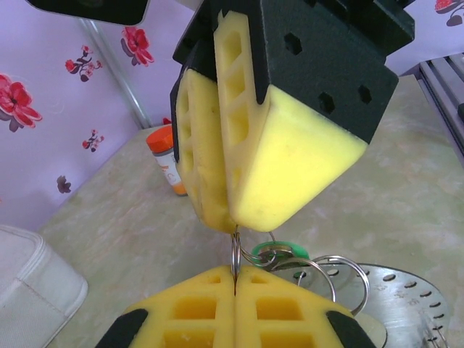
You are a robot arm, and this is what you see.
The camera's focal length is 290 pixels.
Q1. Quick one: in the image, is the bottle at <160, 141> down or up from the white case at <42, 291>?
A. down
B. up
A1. B

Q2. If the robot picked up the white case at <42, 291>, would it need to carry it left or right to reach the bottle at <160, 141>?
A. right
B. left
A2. A

